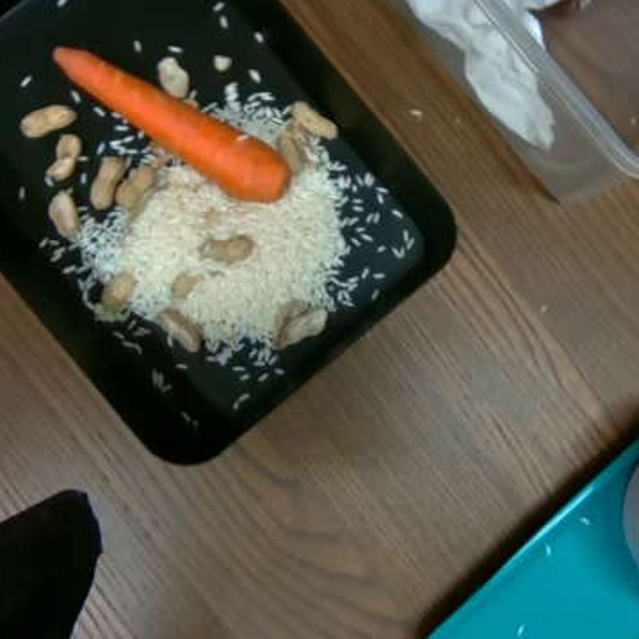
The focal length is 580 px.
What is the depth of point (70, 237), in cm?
30.6
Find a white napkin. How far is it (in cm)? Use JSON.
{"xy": [501, 75], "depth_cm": 31.2}
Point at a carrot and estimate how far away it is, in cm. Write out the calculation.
Location: (226, 155)
Opposite edges: (70, 77), (283, 187)
Size in the image = √((283 − 70)² + (187 − 77)²) = 240 px
Actual size ≈ 12.6 cm
Depth = focal length × actual size ÷ size in the image = 580 × 12.6 ÷ 240 = 30.4 cm
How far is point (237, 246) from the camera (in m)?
0.299
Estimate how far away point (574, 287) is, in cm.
32.8
